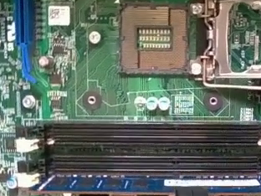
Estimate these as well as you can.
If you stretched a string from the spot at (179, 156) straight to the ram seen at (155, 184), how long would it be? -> Around 2.5 centimetres.
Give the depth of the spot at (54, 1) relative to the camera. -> Around 20.6 centimetres.
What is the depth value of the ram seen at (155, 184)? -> Around 18.7 centimetres.
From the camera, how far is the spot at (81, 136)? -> Around 20.5 centimetres.
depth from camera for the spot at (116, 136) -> Around 20.3 centimetres.
